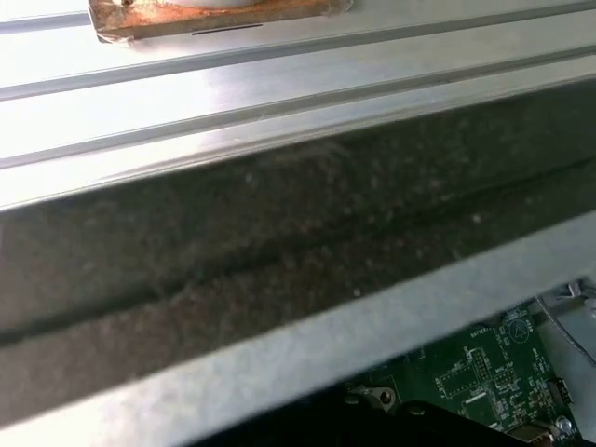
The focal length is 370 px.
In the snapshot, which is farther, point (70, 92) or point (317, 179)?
point (70, 92)

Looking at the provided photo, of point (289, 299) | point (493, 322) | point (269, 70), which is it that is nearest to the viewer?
point (289, 299)

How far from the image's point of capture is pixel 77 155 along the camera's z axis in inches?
7.54

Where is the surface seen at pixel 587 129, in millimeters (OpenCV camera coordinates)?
(28, -10, 36)

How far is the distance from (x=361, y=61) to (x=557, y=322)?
0.611 ft

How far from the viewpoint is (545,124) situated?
0.04 m

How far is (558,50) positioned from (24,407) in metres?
0.36

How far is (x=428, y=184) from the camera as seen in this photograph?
0.03 metres

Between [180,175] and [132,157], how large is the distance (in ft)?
0.63

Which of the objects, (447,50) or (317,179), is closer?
(317,179)

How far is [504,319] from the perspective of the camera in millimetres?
198

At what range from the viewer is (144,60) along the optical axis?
0.21m

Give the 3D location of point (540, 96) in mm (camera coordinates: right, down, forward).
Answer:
(23, -13, 35)

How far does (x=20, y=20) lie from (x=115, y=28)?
0.167 ft

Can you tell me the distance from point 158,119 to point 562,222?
0.677 feet

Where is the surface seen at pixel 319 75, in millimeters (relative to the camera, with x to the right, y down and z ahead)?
(14, -95, 229)

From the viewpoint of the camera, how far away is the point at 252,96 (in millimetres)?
218

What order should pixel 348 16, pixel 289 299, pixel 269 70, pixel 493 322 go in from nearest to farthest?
pixel 289 299
pixel 493 322
pixel 269 70
pixel 348 16

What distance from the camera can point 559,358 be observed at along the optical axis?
19.8cm

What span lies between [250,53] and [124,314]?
0.23 metres

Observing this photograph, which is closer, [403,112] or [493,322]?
[493,322]

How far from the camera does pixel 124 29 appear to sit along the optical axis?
8.03 inches

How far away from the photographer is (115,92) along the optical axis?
20.2 centimetres
